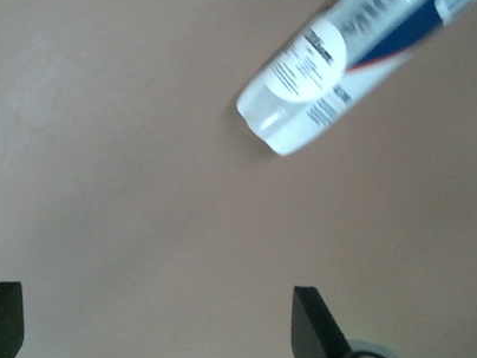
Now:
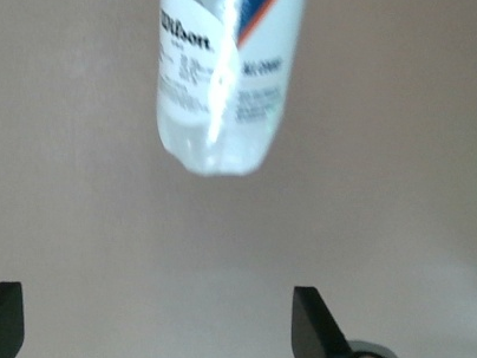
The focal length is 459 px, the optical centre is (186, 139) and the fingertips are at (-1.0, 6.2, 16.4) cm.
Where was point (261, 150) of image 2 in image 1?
[300, 142]
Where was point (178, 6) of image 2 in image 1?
[327, 32]
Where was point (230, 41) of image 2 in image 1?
[342, 68]
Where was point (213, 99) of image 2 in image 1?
[306, 92]
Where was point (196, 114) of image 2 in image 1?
[290, 93]
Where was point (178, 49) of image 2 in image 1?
[308, 52]
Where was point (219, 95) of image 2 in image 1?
[312, 93]
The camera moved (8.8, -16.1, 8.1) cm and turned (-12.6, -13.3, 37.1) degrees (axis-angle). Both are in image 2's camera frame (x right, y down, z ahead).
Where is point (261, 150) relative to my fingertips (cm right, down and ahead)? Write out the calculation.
Match in image 1: (300, 142)
Lens distortion: small
Without the rotation = (300, 142) rotated by (12.6, 13.3, -37.1) degrees = (363, -74)
Parallax in y = -74 - 150 = -224 px
Pixels from centre = -74 - 139 = -213 px
Depth = (focal length * move down - pixels from centre * move ahead) / parallax = (459 * (-16.1) - (-213) * 8.1) / (-224) = (-7389.9 - (-1725.3)) / (-224) = -5664.6 / (-224) = 25.3 cm
Right of the camera = (x - centre x) * depth / focal length = (261 - 186) * 25.3 / 459 = 4.1 cm
Down from the camera = (y - centre y) * depth / focal length = (150 - 139) * 25.3 / 459 = 0.6 cm
From the fingertips = (right, down, depth) - fingertips = (4.1, 0.6, 25.3) - (-1.0, 6.2, 16.4) = (5.1, -5.6, 8.9) cm
Is that point where the fingertips would close? no
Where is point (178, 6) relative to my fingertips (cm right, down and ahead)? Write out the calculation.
Match in image 1: (327, 32)
Lens distortion: small
Without the rotation = (327, 32) rotated by (12.6, 13.3, -37.1) degrees = (317, -207)
Parallax in y = -207 - 6 = -213 px
Pixels from centre = -207 - 139 = -346 px
Depth = (focal length * move down - pixels from centre * move ahead) / parallax = (459 * (-16.1) - (-346) * 8.1) / (-213) = (-7389.9 - (-2802.6)) / (-213) = -4587.3 / (-213) = 21.5 cm
Right of the camera = (x - centre x) * depth / focal length = (178 - 186) * 21.5 / 459 = -0.4 cm
Down from the camera = (y - centre y) * depth / focal length = (6 - 139) * 21.5 / 459 = -6.2 cm
From the fingertips = (right, down, depth) - fingertips = (-0.4, -6.2, 21.5) - (-1.0, 6.2, 16.4) = (0.6, -12.4, 5.1) cm
Is that point where the fingertips would close? no
